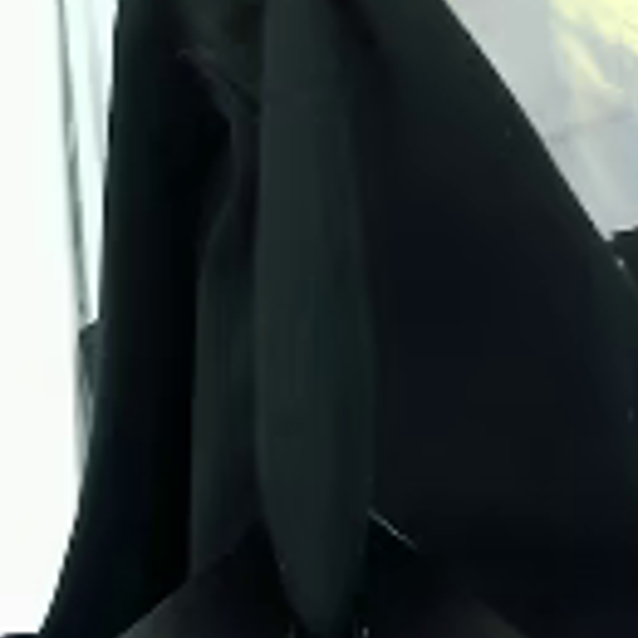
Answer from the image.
[request] The spot at [56, 458] — depth in cm? Roughly is fine.
[reply] About 51 cm.
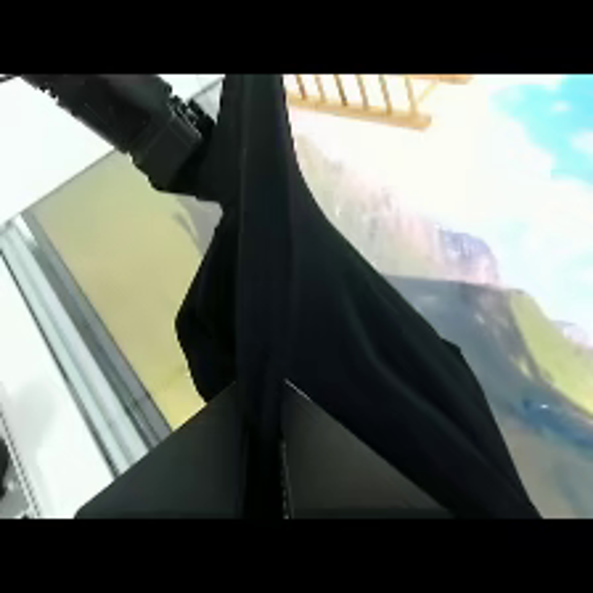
[request] The spot at [509, 416] — depth in cm? Roughly is fine.
[reply] About 52 cm.
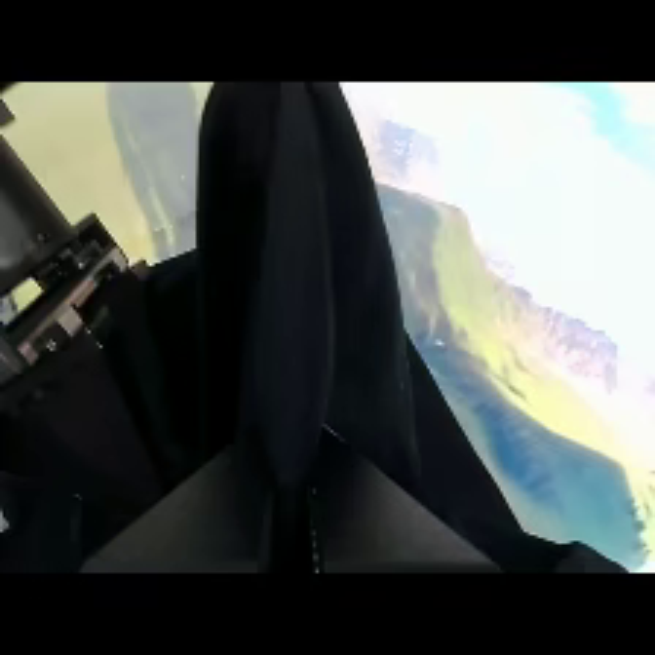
[request] The spot at [618, 454] — depth in cm? Roughly is fine.
[reply] About 41 cm.
